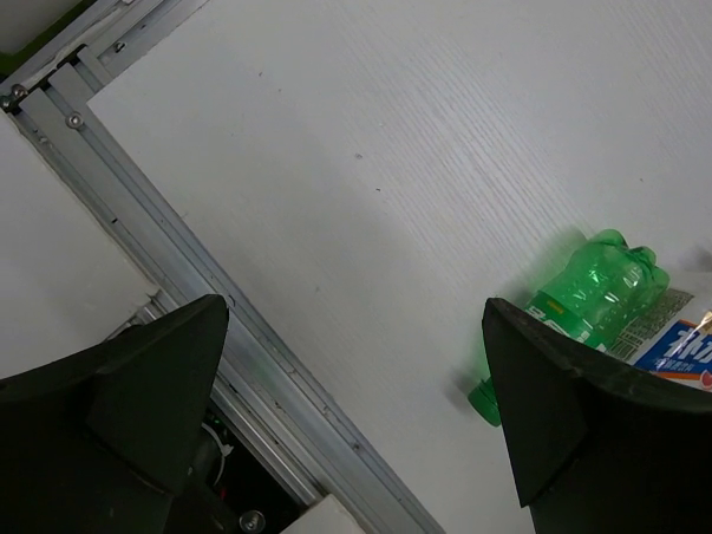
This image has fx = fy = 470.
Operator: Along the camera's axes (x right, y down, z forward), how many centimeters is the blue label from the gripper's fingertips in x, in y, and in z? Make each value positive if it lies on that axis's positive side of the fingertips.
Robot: 21.3, 4.8, 15.1
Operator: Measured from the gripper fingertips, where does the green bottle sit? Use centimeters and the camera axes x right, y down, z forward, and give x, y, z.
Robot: 16.6, 0.2, 15.8
